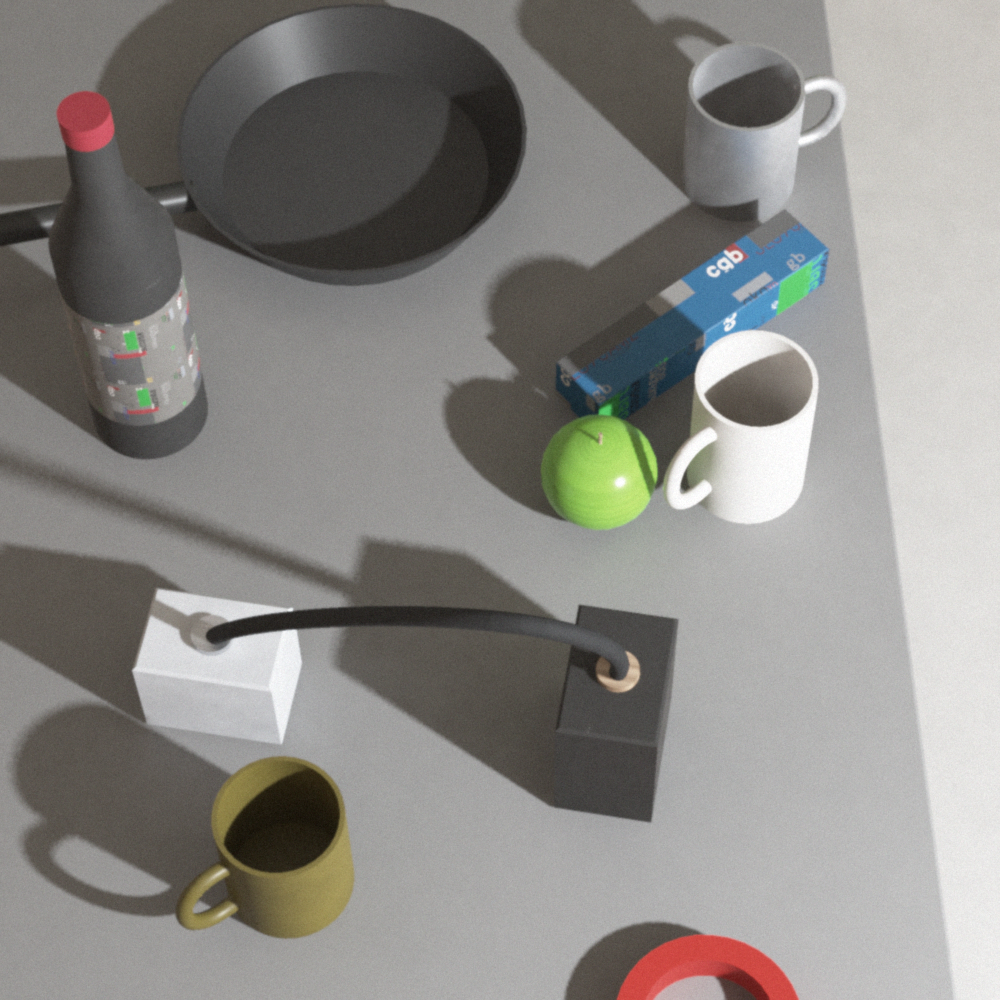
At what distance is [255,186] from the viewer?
181.7cm

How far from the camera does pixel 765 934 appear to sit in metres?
1.52

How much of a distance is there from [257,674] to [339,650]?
10.0cm

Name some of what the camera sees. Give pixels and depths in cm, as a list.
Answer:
- pan (342, 144): 183.6 cm
- mug (276, 837): 155.4 cm

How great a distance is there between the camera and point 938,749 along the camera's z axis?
2349 millimetres

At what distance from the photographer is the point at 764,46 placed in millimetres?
1758

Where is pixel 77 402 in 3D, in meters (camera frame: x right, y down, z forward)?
(-0.280, -0.065, 1.727)

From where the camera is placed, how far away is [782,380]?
1649 mm

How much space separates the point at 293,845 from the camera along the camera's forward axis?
5.088 feet

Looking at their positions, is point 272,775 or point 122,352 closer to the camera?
point 272,775

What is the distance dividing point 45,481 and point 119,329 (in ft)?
0.53

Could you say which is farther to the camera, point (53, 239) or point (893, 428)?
point (893, 428)

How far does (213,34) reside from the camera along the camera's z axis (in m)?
1.90

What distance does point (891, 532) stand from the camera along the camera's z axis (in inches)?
65.58

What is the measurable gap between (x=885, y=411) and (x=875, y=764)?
1007 mm

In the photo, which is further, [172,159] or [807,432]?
[172,159]

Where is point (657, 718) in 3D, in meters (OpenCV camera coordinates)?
(0.089, 0.124, 1.481)

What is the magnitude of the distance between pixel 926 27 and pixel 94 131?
1540 millimetres
